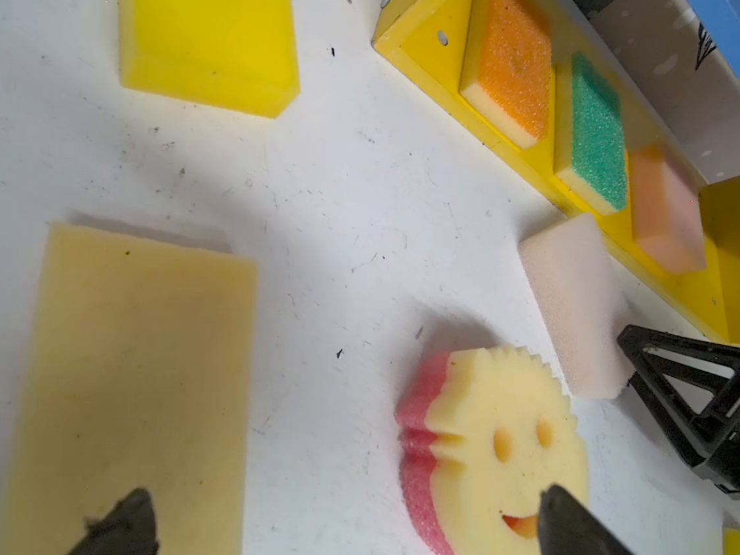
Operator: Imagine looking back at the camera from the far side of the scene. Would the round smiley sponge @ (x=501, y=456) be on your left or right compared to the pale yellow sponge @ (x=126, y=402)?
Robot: left
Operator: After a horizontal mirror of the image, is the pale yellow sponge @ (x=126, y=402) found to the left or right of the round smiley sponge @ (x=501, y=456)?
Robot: right
